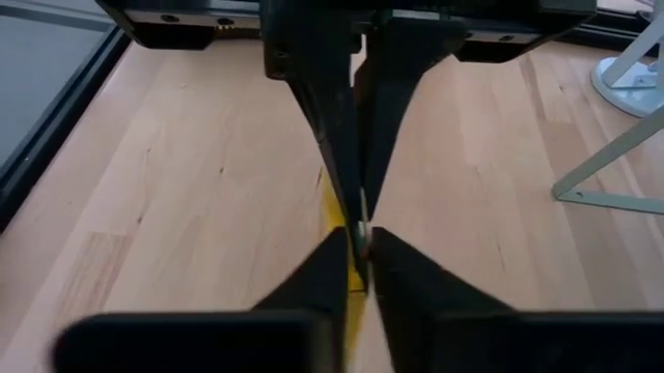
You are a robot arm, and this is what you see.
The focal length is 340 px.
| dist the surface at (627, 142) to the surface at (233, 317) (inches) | 13 |
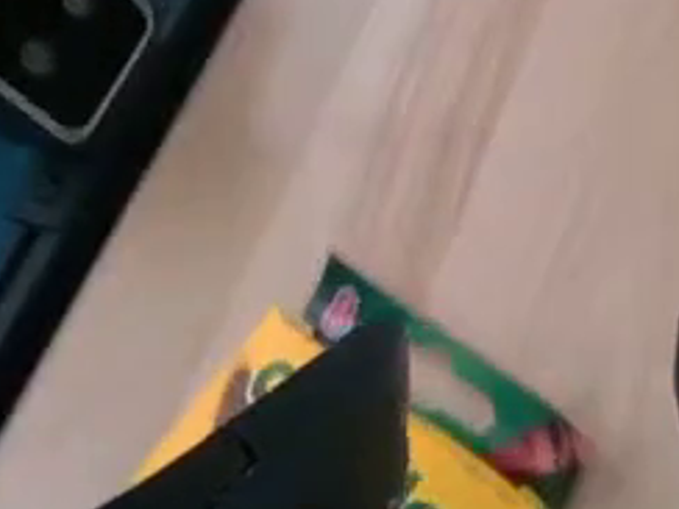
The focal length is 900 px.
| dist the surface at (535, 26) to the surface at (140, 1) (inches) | 4 |
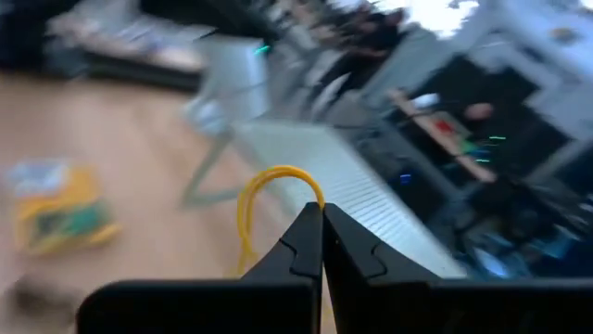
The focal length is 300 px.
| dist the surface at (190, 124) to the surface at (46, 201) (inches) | 11 |
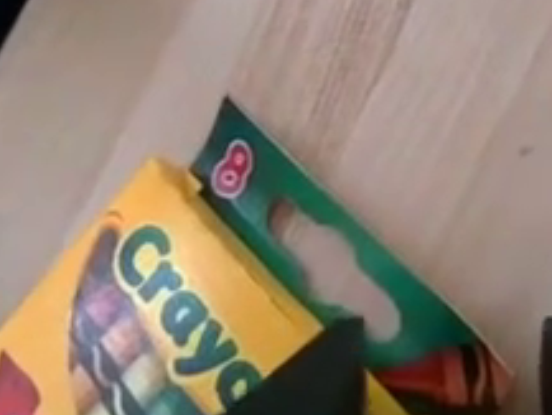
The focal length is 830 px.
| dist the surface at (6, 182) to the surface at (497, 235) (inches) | 4 |
